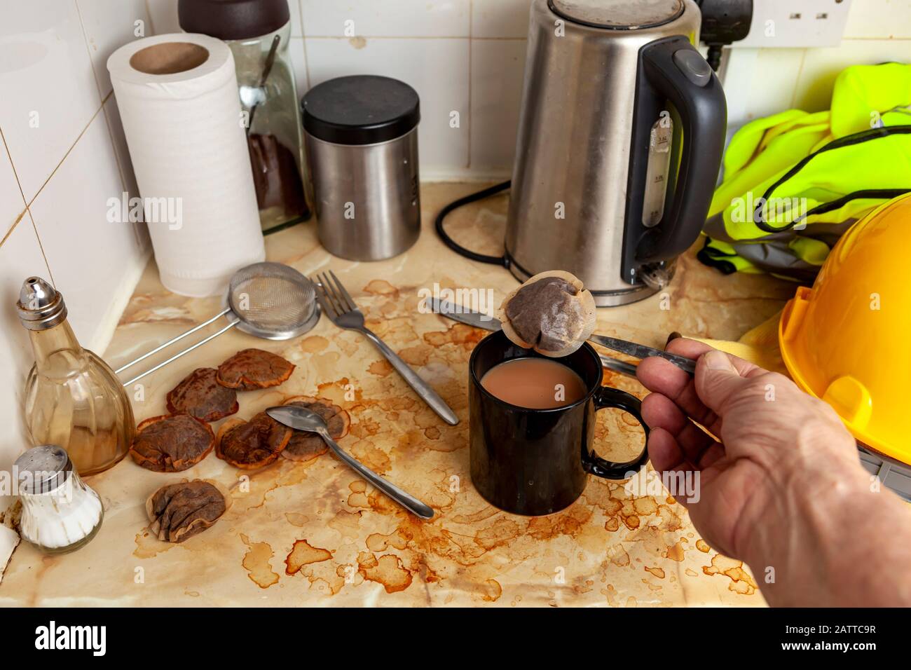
How far away from the viewer does the metal canister seen at (364, 164) sit?
a. 4402mm
b. 1637mm
c. 998mm
d. 2684mm
Answer:
c. 998mm
Estimate the distance between the camera and the tea strainer seen at (255, 309).
a. 1780mm
b. 976mm
Answer:
b. 976mm
What's the depth of the black mug seen at (539, 436) in this frame?
a. 788mm
b. 1624mm
Answer:
a. 788mm
How far is the tea strainer seen at (255, 309) to the paper towel roll seen at (190, 158)?
a. 128mm
b. 246mm
c. 35mm
d. 67mm
Answer:
a. 128mm
How far is the paper towel roll seen at (190, 158) from me, looking through this camera?
a. 936mm
b. 474mm
Answer:
a. 936mm
How far is point (2, 159) from me, looking through this camera?
a. 3239mm
b. 6512mm
c. 801mm
d. 1611mm
Answer:
c. 801mm
What's the depth of point (331, 242) in this frame?
a. 1061mm
b. 4653mm
c. 2222mm
Answer:
a. 1061mm
